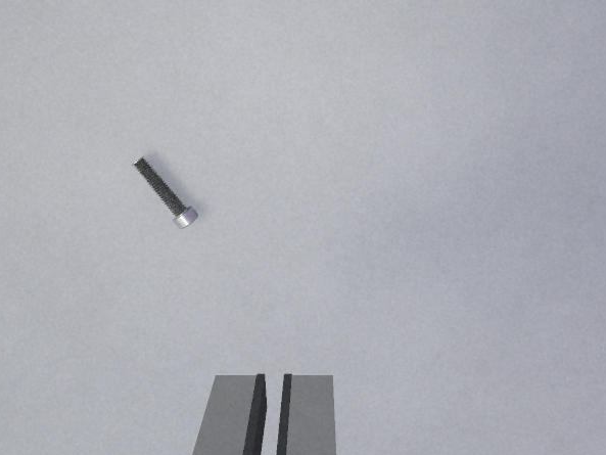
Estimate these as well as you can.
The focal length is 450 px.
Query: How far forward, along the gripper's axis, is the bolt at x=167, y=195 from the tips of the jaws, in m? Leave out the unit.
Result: 0.053
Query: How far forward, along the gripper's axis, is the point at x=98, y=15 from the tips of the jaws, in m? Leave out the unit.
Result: 0.058
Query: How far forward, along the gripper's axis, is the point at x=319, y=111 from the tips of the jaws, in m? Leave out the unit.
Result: 0.058
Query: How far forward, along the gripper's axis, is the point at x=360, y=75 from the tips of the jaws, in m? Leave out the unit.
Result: 0.057
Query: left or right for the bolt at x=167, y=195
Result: left
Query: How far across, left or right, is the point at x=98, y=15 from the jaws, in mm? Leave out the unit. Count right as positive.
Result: -51
